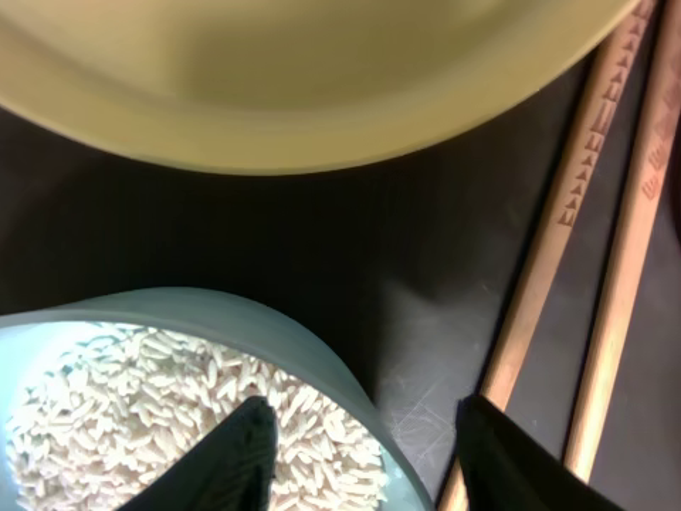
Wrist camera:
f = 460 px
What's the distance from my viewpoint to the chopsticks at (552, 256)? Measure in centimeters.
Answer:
11.5 cm.
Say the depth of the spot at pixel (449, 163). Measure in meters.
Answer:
0.111 m.
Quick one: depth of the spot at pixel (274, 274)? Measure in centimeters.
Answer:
11.7 cm.
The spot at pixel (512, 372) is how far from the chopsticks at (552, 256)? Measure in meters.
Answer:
0.033 m.
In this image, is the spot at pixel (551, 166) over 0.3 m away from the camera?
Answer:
No.
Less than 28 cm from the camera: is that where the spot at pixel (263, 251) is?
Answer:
Yes.
